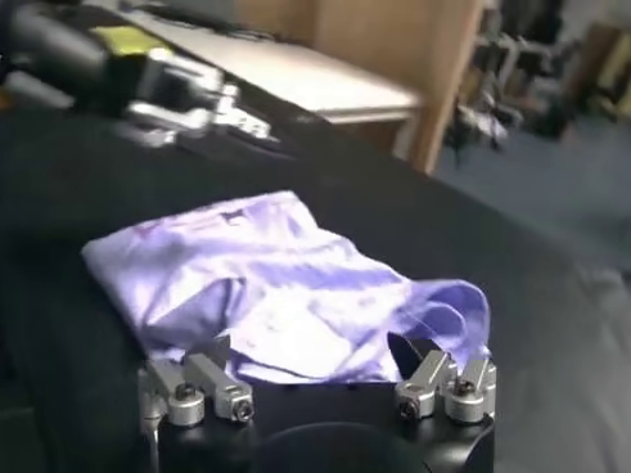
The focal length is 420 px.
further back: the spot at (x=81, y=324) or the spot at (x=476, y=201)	spot at (x=476, y=201)
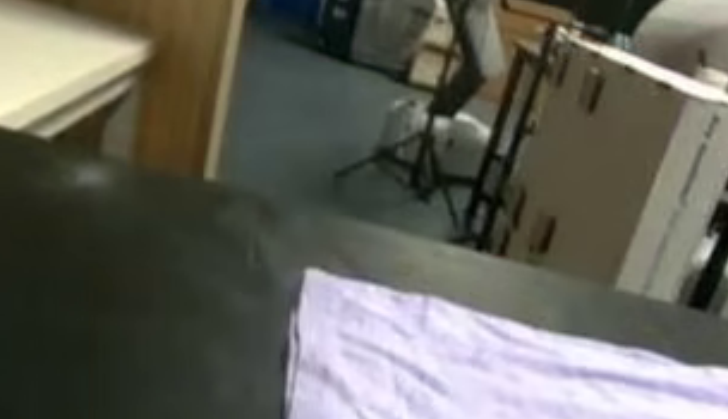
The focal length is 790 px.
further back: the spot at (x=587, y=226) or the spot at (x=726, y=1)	spot at (x=726, y=1)
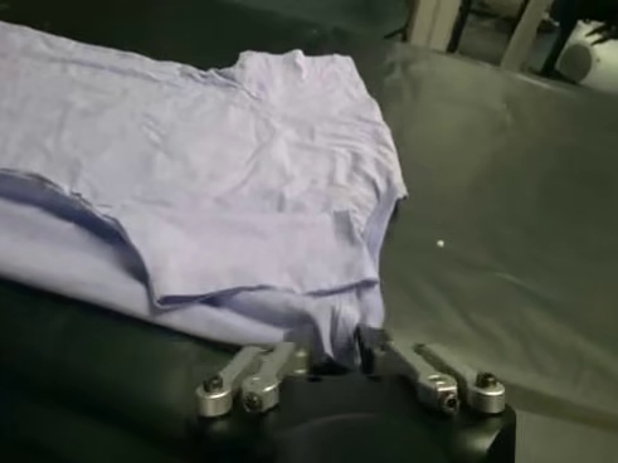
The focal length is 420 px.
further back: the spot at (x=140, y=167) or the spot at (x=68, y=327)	spot at (x=140, y=167)
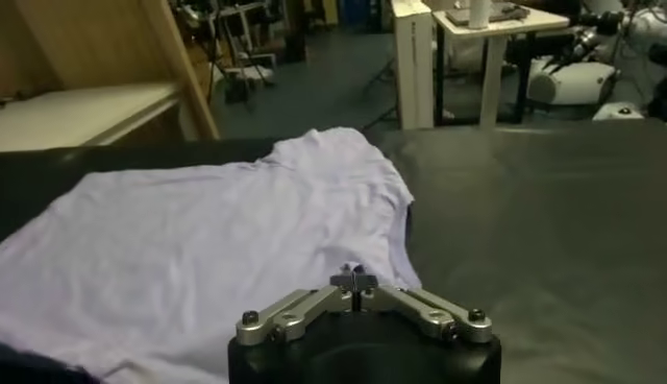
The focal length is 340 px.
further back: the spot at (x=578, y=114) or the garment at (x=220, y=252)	spot at (x=578, y=114)
